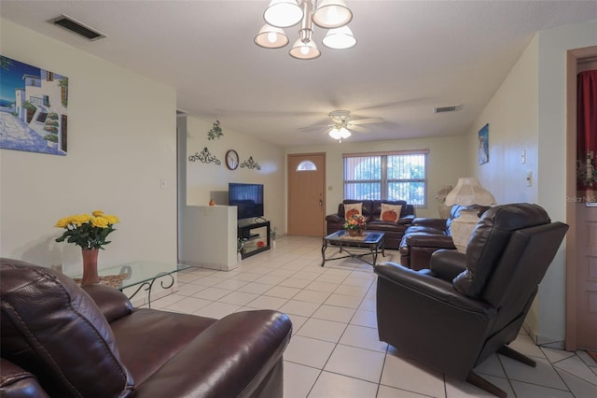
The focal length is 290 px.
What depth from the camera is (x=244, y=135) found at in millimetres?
5801

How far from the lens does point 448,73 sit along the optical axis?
113 inches

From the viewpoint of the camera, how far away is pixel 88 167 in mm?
2455

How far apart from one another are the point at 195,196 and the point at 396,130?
12.4 feet

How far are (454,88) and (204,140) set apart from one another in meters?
3.61

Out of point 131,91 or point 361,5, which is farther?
point 131,91

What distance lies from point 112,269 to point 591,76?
388cm

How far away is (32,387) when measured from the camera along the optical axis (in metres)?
0.55

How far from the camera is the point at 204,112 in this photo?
4.26 m

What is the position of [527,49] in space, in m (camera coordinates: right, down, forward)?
(1.82, -1.18, 2.32)

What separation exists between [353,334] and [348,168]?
16.6ft

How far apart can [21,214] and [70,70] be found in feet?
3.85

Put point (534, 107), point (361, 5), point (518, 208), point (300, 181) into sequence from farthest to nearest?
1. point (300, 181)
2. point (534, 107)
3. point (361, 5)
4. point (518, 208)

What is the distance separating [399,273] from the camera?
1803 mm

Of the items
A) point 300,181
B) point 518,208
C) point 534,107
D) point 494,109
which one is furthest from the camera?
point 300,181

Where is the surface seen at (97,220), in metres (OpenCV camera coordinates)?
(-1.43, 0.16, 2.07)

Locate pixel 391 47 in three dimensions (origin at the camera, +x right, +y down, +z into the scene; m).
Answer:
(0.74, -1.22, 2.34)

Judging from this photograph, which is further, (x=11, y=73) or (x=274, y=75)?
(x=274, y=75)

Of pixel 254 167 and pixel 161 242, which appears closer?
pixel 161 242

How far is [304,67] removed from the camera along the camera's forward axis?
8.95ft

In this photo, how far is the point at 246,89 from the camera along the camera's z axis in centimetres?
330

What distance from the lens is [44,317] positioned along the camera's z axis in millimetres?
597

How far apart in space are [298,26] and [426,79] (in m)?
1.66
